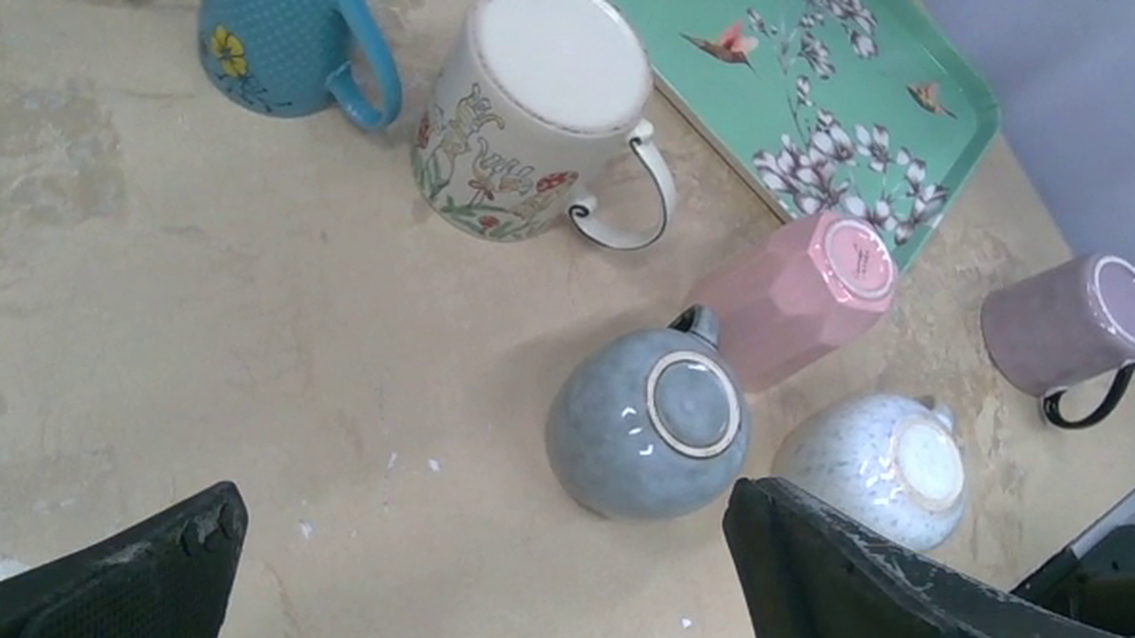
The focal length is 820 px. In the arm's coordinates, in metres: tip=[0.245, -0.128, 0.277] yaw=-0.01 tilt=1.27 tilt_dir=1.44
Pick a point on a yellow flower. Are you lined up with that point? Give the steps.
Yellow flower: pixel (222, 44)
Going straight down, the gripper lands at: (304, 630)
Offset right in the picture ≈ -0.081 m
Offset up in the picture ≈ 0.276 m
Picture right, in the arm's axes = (cos(yaw), sin(yaw)) = (cos(-0.01), sin(-0.01)) = (1.000, -0.010)
Picture up, in the arm's axes = (-sin(yaw), cos(yaw)) = (0.010, 1.000)
Move = offset right × picture right + offset up × picture up = -0.081 × (1.000, -0.010) + 0.276 × (0.010, 1.000) = (-0.078, 0.277) m
Goal = tip + move = (0.245, -0.128) + (-0.078, 0.277) = (0.167, 0.149) m
Length of the move = √((-0.078)² + 0.277²) = 0.288 m
Lined up (within 0.02 m)? 0.288 ≥ 0.02, so no
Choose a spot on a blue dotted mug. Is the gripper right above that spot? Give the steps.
Blue dotted mug: pixel (283, 12)
Going straight down, the gripper lands at: (304, 630)
Offset right in the picture ≈ -0.055 m
Offset up in the picture ≈ 0.271 m
Picture right, in the arm's axes = (cos(yaw), sin(yaw)) = (cos(-0.01), sin(-0.01)) = (1.000, -0.010)
Picture up, in the arm's axes = (-sin(yaw), cos(yaw)) = (0.010, 1.000)
Move = offset right × picture right + offset up × picture up = -0.055 × (1.000, -0.010) + 0.271 × (0.010, 1.000) = (-0.052, 0.272) m
Goal = tip + move = (0.245, -0.128) + (-0.052, 0.272) = (0.193, 0.144) m
Length of the move = √((-0.052)² + 0.272²) = 0.277 m
Lined up (within 0.02 m)? 0.277 ≥ 0.02, so no
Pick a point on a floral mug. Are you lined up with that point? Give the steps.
Floral mug: pixel (543, 85)
Going straight down, the gripper lands at: (304, 630)
Offset right in the picture ≈ 0.067 m
Offset up in the picture ≈ 0.242 m
Picture right, in the arm's axes = (cos(yaw), sin(yaw)) = (cos(-0.01), sin(-0.01)) = (1.000, -0.010)
Picture up, in the arm's axes = (-sin(yaw), cos(yaw)) = (0.010, 1.000)
Move = offset right × picture right + offset up × picture up = 0.067 × (1.000, -0.010) + 0.242 × (0.010, 1.000) = (0.069, 0.241) m
Goal = tip + move = (0.245, -0.128) + (0.069, 0.241) = (0.314, 0.113) m
Length of the move = √(0.069² + 0.241²) = 0.251 m
Lined up (within 0.02 m)? 0.251 ≥ 0.02, so no
